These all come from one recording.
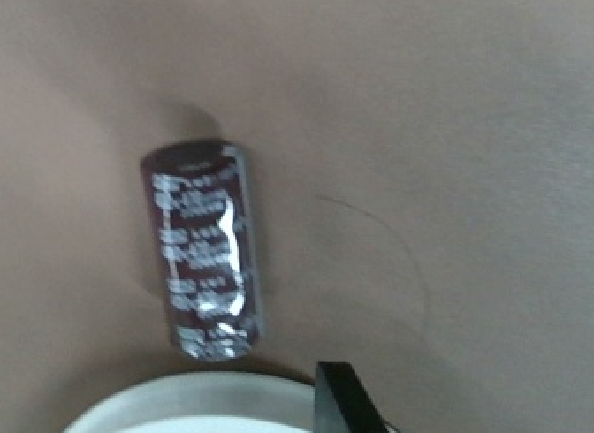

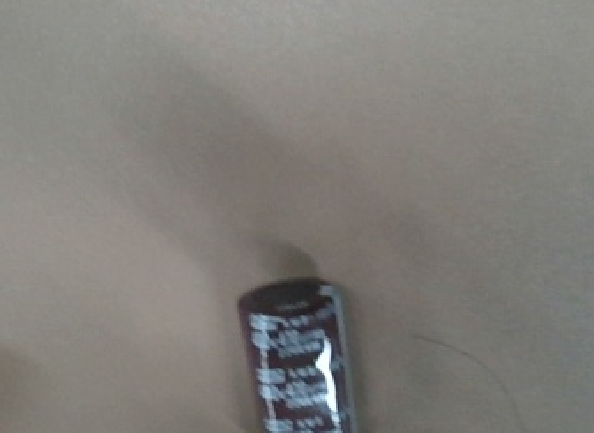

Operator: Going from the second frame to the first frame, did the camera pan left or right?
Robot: right
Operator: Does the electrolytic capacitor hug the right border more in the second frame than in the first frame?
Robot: yes
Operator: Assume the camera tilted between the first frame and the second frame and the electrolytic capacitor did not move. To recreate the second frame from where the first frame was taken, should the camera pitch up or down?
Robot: up
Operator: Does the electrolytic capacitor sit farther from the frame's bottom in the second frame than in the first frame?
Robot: no
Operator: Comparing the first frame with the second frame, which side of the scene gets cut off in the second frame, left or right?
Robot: right
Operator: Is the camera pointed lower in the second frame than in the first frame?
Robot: no
